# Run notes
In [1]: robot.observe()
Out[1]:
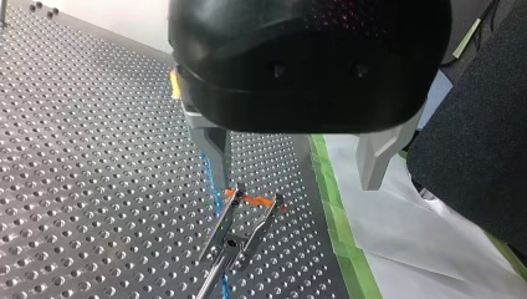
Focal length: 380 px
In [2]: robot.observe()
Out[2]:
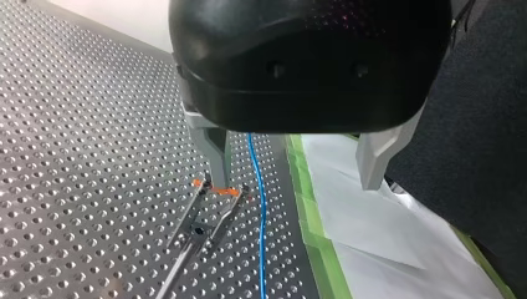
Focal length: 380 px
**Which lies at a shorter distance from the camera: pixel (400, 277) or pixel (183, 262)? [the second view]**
pixel (183, 262)

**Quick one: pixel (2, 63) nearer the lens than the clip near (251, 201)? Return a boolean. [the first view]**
false

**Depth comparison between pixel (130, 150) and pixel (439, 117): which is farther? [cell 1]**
pixel (439, 117)

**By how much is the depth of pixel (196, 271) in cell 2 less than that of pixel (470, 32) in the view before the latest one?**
81.9 cm

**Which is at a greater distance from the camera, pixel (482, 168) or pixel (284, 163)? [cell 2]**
pixel (482, 168)

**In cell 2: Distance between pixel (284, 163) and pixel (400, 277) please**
25.9 cm

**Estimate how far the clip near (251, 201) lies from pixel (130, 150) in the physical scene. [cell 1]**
30.6 cm

